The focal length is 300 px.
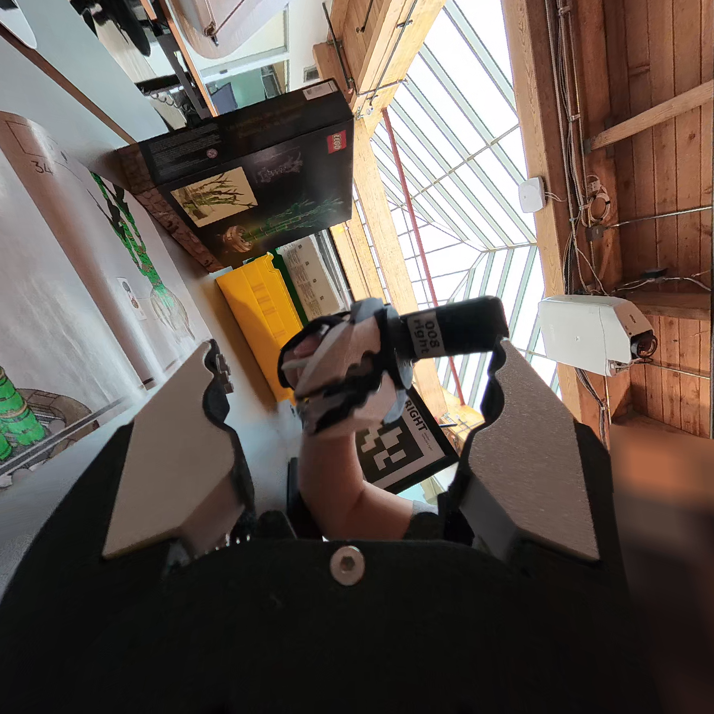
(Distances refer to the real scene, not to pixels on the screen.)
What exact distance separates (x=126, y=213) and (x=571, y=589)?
39.7 centimetres

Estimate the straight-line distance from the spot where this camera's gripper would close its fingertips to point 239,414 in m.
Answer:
0.280

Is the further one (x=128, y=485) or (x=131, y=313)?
(x=131, y=313)

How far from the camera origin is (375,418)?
0.183 meters

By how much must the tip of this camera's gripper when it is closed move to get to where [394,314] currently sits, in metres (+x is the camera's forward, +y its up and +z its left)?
(0.103, 0.022, -0.032)

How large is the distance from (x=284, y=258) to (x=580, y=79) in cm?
272.6

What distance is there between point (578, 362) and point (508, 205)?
3.680 m

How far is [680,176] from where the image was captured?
1.994 metres

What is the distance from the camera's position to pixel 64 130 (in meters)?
0.242

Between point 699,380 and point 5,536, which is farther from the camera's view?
point 699,380

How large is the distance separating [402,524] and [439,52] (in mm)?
6629

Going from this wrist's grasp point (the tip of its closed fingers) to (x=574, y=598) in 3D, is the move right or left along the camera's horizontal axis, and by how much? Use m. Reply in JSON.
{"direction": "right", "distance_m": 0.036}

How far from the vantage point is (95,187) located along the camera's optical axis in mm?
253

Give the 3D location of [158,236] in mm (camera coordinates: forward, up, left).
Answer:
(349, 140, 231)

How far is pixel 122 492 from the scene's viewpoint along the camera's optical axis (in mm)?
66

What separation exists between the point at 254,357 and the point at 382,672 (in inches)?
22.89

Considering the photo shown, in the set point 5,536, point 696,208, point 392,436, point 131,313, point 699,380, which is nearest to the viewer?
point 5,536

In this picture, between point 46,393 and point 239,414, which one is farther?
point 239,414

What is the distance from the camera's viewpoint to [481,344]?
23.8 cm

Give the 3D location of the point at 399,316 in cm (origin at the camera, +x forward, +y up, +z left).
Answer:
(27.4, 3.7, -3.9)

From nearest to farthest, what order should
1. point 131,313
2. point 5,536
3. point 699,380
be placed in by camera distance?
point 5,536 → point 131,313 → point 699,380

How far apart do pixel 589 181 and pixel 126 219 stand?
3118mm

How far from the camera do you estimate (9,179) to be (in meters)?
0.159

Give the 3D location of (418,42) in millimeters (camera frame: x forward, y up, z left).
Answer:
(4473, 4701, -925)

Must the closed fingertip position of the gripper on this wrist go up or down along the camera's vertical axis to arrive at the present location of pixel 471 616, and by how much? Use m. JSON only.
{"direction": "down", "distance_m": 0.053}

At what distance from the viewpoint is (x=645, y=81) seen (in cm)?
197.9

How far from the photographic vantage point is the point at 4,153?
168 millimetres
